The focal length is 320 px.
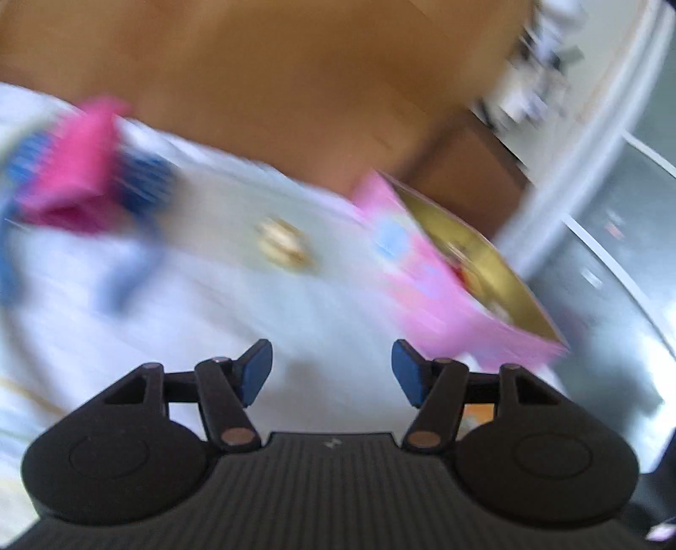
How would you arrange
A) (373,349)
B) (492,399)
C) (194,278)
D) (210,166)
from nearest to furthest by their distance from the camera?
(492,399) → (194,278) → (373,349) → (210,166)

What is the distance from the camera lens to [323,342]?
221 mm

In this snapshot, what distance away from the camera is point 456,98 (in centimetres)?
41.6

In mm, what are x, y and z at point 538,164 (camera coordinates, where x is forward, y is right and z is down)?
(584, 485, -249)

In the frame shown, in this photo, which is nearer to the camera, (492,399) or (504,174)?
(492,399)

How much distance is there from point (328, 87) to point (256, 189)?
0.17 metres

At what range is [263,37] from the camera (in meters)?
0.29

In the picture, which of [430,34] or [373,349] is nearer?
[373,349]

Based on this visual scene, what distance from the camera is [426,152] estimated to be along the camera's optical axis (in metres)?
0.47

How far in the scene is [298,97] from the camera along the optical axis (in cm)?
37.0

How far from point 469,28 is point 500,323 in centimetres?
41.8

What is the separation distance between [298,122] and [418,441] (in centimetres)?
41.9

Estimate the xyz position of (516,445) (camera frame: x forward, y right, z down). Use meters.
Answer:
(0.053, 0.041, 0.038)

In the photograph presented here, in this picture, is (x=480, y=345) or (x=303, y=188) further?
(x=303, y=188)

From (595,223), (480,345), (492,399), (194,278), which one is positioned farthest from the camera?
(595,223)

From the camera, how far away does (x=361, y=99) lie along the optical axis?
15.45 inches

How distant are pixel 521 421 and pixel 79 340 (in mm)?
179

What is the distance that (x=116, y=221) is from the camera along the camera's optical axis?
18.7 cm

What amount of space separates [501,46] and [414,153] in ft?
0.83

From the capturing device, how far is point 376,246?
41.2 cm

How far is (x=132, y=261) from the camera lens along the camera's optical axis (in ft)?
0.57

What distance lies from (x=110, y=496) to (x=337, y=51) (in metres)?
0.44

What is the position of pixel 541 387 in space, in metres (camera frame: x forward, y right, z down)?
(0.070, 0.060, 0.032)
